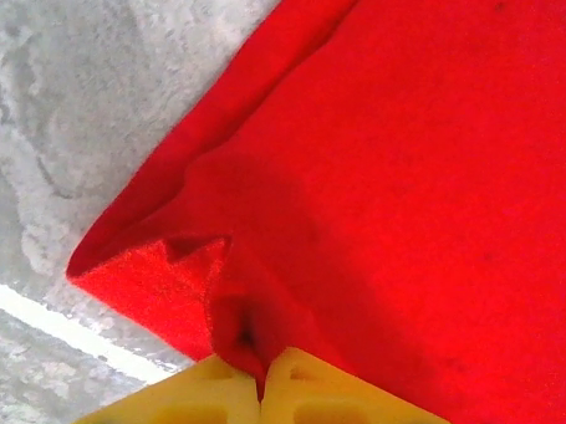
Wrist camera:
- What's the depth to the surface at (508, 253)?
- approx. 18.3 centimetres
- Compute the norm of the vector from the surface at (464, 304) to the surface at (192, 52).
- approx. 13.0 centimetres
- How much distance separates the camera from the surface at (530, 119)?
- approx. 17.0 centimetres
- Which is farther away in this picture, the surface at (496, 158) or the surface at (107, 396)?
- the surface at (496, 158)
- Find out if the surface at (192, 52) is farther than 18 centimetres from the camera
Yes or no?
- no
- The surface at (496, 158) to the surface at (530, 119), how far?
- approx. 1.8 centimetres
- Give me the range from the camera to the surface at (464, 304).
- approx. 18.2 centimetres
